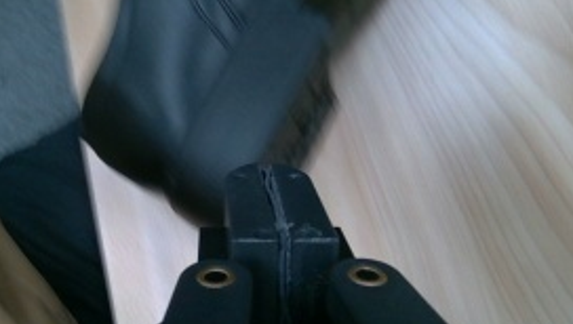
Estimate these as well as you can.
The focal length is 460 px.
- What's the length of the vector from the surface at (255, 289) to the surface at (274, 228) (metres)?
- Approximately 0.011 m.
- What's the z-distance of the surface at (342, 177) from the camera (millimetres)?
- I'd say 233 mm.
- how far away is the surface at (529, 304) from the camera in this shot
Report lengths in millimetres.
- Depth: 211 mm.
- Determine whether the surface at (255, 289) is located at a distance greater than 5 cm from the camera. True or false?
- True
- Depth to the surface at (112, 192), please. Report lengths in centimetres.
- Around 24.1 cm.
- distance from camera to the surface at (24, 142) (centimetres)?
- Depth: 92.7 cm.
